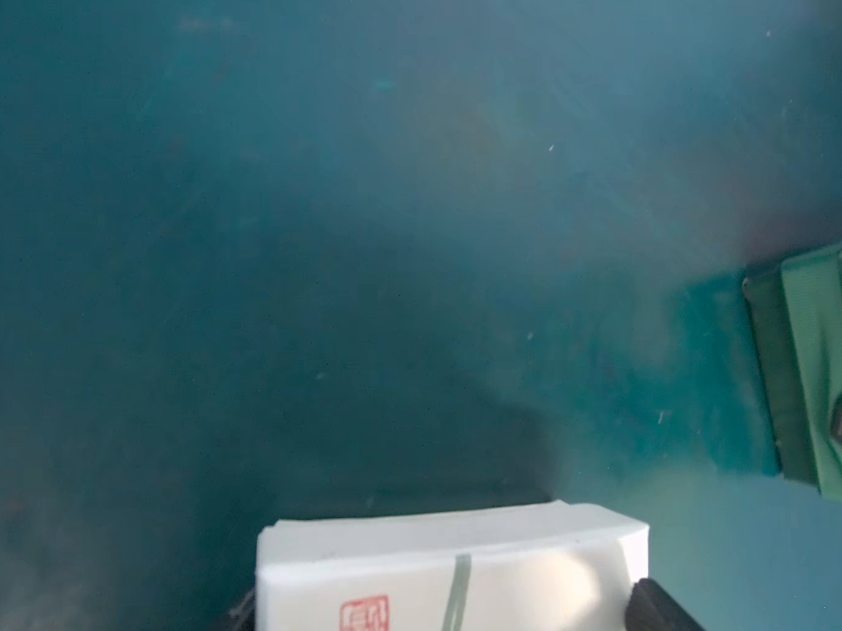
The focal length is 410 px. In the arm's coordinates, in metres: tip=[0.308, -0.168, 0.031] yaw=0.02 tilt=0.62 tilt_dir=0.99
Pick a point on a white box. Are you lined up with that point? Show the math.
White box: at (540, 559)
Where the gripper would land if lowered vertically: (451, 579)
Gap right in the picture ≈ 0.012 m
Gap up in the picture ≈ 0.009 m
Picture right, in the arm's axes = (cos(yaw), sin(yaw)) = (cos(0.02), sin(0.02)) = (1.000, 0.020)
Picture up, in the arm's axes = (-sin(yaw), cos(yaw)) = (-0.020, 1.000)
Move = gap right × picture right + gap up × picture up = 0.012 × (1.000, 0.020) + 0.009 × (-0.020, 1.000) = (0.012, 0.009) m
Target = tip + move = (0.308, -0.168) + (0.012, 0.009) = (0.320, -0.159) m
Length of the move = √(0.012² + 0.009²) = 0.015 m
Lined up (within 0.02 m)? 0.015 < 0.02, so yes
